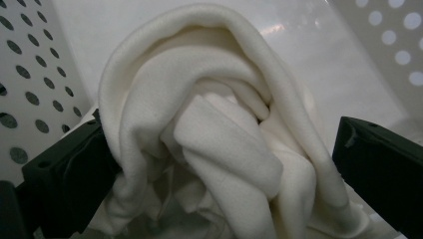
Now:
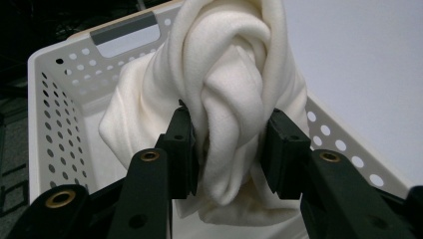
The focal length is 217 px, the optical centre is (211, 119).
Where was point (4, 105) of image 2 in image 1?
out of view
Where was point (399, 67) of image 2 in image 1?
out of view
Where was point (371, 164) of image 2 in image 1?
out of view
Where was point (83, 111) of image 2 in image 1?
out of view
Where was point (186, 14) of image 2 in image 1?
moved
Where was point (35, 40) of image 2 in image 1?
out of view
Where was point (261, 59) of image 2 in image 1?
moved
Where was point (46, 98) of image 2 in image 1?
out of view
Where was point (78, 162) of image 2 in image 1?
[46, 52]
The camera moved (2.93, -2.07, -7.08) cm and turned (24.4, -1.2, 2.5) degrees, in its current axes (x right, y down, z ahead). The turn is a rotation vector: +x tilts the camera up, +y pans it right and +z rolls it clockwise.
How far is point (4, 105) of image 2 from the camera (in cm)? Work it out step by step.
Same point in image 1: out of view, so can't triangulate
Depth by eye ~ 130.1 cm
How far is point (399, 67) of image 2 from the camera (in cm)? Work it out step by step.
Same point in image 1: out of view, so can't triangulate
Depth by eye ~ 28.7 cm
